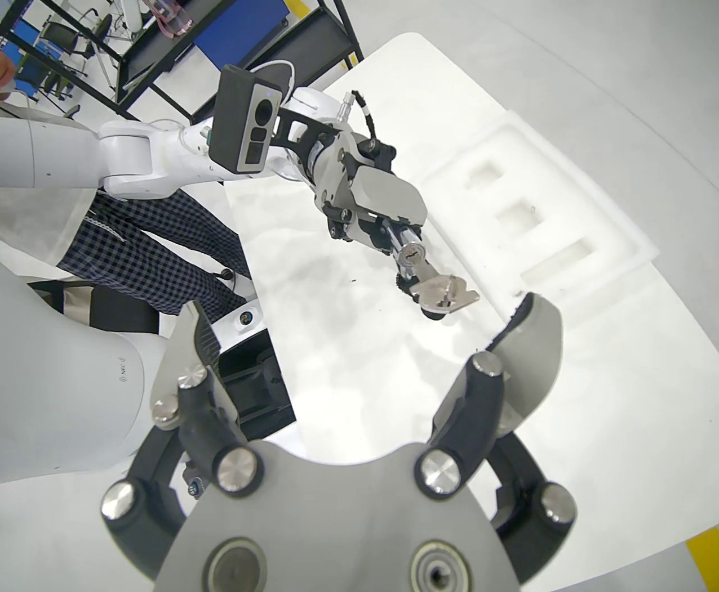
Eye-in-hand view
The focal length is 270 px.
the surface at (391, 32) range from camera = 138.4 centimeters
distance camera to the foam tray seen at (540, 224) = 39.0 centimeters
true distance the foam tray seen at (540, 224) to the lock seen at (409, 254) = 32.2 centimeters
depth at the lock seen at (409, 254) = 18.2 centimeters
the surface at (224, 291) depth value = 104.0 centimeters
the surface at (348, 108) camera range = 27.1 centimeters
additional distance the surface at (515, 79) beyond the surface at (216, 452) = 104.6 centimeters
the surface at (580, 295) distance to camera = 35.0 centimeters
